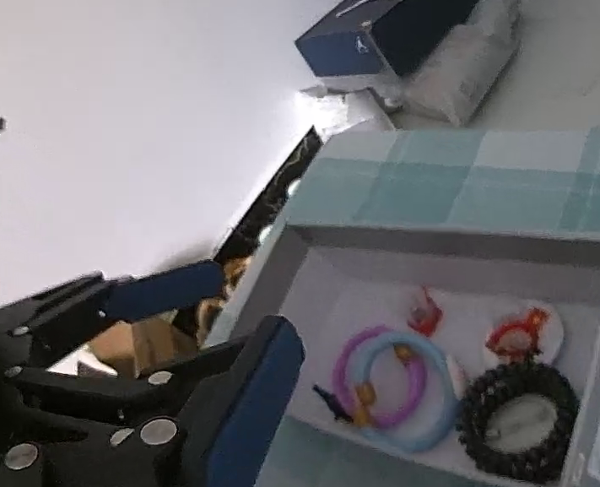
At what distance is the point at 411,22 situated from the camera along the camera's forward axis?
3.129 ft

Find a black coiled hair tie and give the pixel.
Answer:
(515, 417)

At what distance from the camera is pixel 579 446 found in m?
0.136

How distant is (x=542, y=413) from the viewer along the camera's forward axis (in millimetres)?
200

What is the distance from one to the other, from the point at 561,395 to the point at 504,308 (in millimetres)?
62

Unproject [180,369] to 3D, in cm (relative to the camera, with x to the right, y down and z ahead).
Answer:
(-3.7, 3.7, 14.9)

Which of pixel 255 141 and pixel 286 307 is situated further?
pixel 255 141

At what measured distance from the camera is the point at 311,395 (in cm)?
29.1

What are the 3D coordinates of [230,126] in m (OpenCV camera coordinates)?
(-0.155, -0.244, 1.096)

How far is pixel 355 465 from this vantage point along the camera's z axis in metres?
0.251

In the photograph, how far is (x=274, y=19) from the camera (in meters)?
1.084

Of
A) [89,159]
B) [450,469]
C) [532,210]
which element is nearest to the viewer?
[450,469]

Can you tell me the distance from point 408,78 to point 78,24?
0.663 metres

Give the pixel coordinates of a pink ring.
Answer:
(352, 354)

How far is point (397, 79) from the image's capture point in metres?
0.987

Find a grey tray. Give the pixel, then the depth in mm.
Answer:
[447,248], 230 mm

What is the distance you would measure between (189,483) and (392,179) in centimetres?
30.3

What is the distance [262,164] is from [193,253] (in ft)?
0.823

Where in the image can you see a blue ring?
(427,441)

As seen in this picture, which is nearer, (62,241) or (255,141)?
(62,241)

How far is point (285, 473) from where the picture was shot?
0.275m
